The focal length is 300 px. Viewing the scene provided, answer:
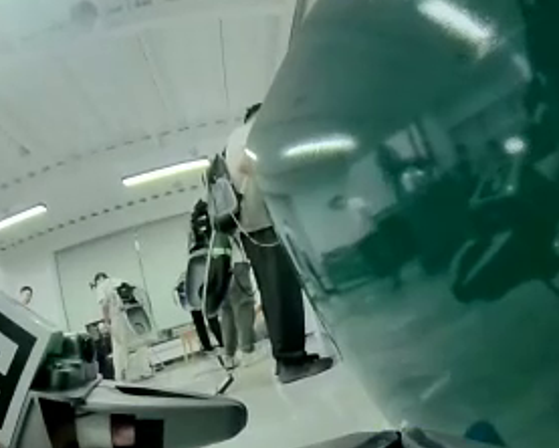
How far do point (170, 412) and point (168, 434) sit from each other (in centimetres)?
1.4

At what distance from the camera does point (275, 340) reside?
1511mm

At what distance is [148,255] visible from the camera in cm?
570.5

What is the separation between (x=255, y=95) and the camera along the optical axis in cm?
387.5

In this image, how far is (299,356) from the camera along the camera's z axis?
1494 mm

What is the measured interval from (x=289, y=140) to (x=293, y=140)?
1.1cm

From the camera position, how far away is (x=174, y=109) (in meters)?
3.804

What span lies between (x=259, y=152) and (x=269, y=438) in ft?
2.723

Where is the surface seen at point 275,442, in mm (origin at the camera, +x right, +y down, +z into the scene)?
(-55, 617, 774)

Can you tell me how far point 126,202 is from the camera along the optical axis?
5.719m

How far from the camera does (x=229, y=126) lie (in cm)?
431.3

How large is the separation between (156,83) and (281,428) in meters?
3.483

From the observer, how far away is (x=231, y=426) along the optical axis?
0.172m

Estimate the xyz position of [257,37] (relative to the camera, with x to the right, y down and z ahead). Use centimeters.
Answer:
(-31.3, -181.0, 297.7)

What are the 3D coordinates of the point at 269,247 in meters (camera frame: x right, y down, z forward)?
(-0.050, 0.110, 1.524)

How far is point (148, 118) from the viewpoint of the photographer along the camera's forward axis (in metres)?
3.818

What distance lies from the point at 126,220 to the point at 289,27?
4.416 m
